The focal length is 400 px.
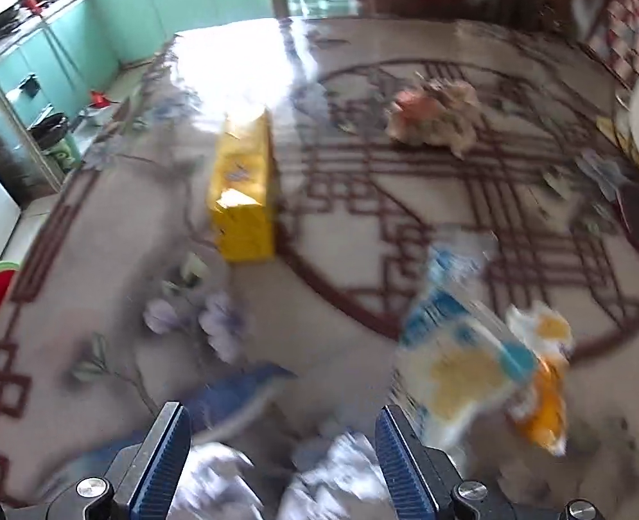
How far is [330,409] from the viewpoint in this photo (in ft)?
0.741

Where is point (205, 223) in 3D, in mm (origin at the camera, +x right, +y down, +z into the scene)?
(-96, -32, 328)

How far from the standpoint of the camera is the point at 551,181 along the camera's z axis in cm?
33.3

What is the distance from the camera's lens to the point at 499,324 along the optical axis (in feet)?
0.680

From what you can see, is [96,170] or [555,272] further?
[96,170]

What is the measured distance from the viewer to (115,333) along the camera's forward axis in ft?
0.884

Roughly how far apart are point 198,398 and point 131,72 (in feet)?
9.578

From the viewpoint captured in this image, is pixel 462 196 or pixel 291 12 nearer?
pixel 462 196

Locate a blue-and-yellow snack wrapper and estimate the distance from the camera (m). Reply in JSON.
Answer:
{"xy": [475, 364], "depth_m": 0.205}

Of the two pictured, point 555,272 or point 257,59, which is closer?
point 555,272

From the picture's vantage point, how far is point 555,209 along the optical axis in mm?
311

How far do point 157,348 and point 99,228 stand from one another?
159mm

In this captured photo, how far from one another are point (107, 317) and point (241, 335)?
11.5 centimetres

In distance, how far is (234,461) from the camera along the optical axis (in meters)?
0.169

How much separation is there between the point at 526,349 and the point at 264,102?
384 mm

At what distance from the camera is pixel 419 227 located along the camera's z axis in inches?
12.07

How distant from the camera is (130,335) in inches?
10.52

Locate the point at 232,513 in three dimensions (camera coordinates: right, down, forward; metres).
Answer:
(-0.039, 0.118, 0.155)
